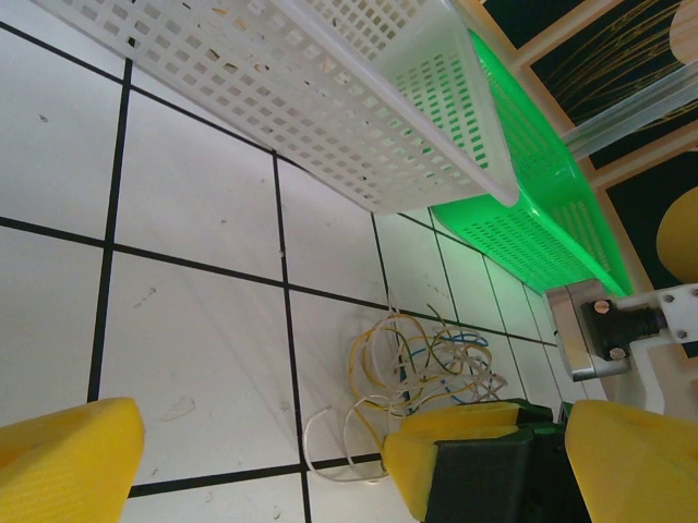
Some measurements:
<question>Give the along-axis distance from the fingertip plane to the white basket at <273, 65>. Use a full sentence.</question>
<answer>The approach-axis offset between the TCP and the white basket at <273, 65> is 17.1 centimeters.</answer>
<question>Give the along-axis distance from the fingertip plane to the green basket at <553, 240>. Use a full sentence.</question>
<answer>The approach-axis offset between the TCP and the green basket at <553, 240> is 33.7 centimeters.</answer>
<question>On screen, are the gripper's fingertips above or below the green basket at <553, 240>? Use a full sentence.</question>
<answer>The gripper's fingertips appear below the green basket at <553, 240> in the shot.</answer>
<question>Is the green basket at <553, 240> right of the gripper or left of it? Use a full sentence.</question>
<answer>Horizontally, the green basket at <553, 240> is offset from the gripper to the right.</answer>
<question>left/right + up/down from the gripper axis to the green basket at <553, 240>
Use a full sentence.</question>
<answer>The sideways and vertical offset from the gripper's axis to the green basket at <553, 240> is 20.8 centimeters to the right and 10.1 centimeters down.</answer>
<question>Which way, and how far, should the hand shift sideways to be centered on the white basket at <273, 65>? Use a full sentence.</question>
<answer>The side-to-side move that centers the gripper on the white basket at <273, 65> is 4.0 centimeters to the left.</answer>
